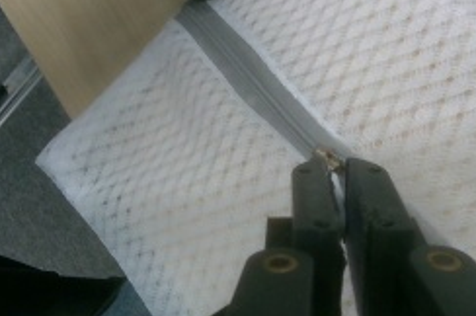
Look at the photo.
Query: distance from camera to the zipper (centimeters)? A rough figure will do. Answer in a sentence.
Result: The zipper sits about 17 cm away.
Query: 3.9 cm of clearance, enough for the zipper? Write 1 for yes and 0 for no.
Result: 1
